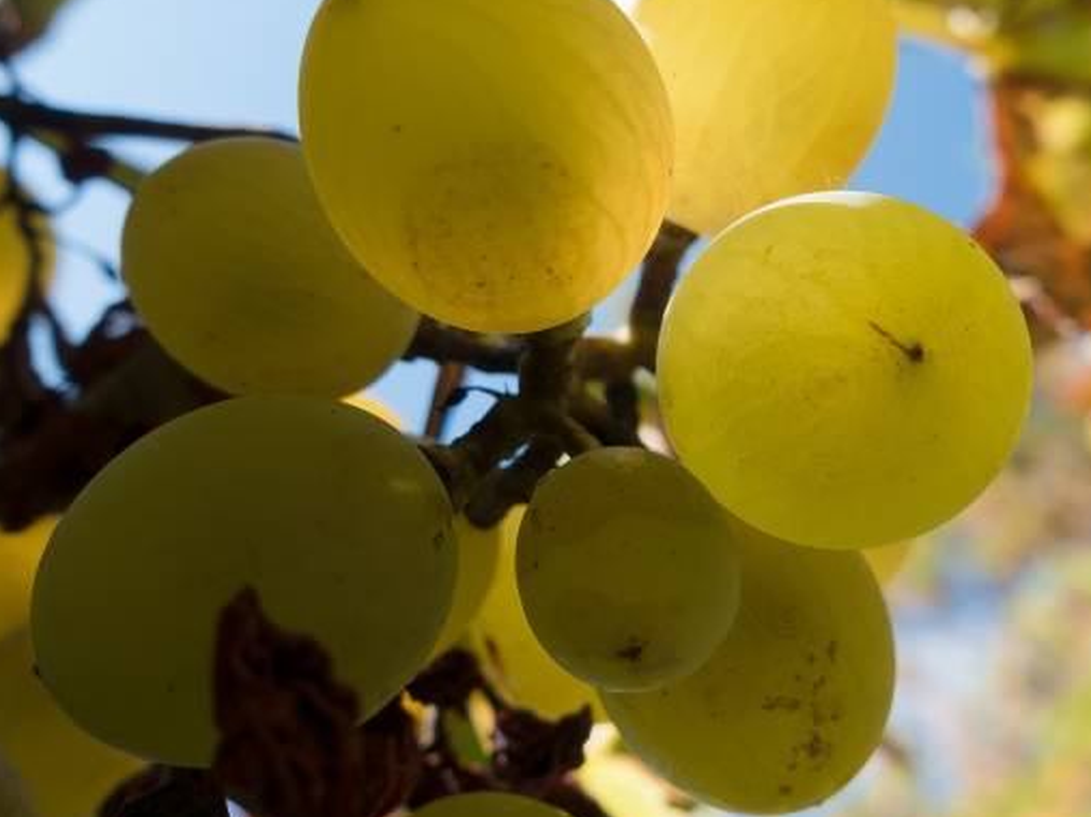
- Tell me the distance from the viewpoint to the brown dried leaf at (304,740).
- 10.6 centimetres
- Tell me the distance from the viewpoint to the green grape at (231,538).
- 11.3 centimetres
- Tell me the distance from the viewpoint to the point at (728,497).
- 12.5 centimetres
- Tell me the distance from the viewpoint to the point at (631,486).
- 12.4 centimetres
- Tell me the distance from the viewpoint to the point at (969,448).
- 12.2 centimetres
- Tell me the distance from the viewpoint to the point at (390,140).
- 11.7 centimetres
